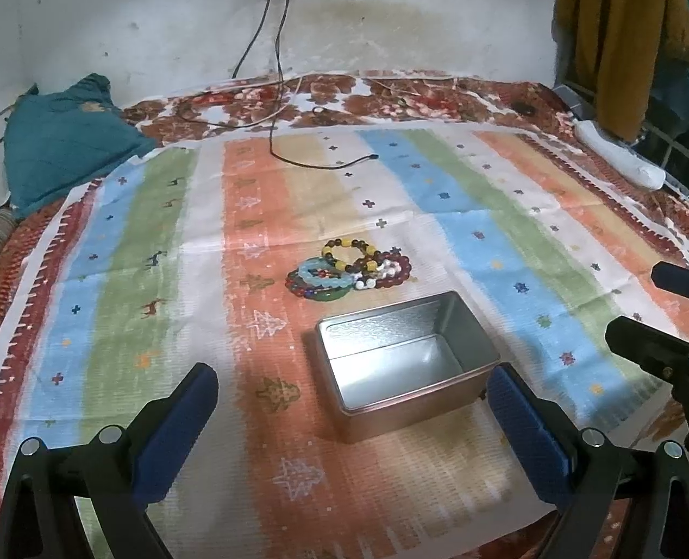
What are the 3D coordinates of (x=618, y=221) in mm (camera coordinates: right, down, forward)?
(625, -131, 565)

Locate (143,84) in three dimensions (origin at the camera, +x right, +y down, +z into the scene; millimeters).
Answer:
(-671, -640, 817)

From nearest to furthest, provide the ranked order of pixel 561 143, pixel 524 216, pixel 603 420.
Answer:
pixel 603 420 < pixel 524 216 < pixel 561 143

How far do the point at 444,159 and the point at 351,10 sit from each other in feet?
2.148

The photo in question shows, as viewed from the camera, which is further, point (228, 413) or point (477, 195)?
point (477, 195)

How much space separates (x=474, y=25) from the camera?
903mm

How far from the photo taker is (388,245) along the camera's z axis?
0.459m

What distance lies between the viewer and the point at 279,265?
0.421 m

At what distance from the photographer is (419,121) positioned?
0.855m

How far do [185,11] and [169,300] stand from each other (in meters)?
0.954

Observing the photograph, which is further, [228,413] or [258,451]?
[228,413]

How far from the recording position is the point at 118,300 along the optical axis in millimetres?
364

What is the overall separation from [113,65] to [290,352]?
1.125 m

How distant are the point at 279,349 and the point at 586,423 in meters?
0.330

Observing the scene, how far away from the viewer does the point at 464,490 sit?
218 millimetres

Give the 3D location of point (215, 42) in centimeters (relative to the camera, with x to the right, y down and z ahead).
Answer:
(-41.1, -74.4, 80.2)

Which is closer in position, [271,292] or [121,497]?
[121,497]

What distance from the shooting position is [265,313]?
0.360 metres

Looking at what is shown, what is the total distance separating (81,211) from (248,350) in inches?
19.88

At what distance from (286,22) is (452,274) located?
0.951 metres

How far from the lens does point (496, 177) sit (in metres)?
0.639

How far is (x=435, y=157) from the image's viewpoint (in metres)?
0.684

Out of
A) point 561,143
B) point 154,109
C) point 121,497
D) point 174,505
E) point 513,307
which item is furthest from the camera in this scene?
point 561,143
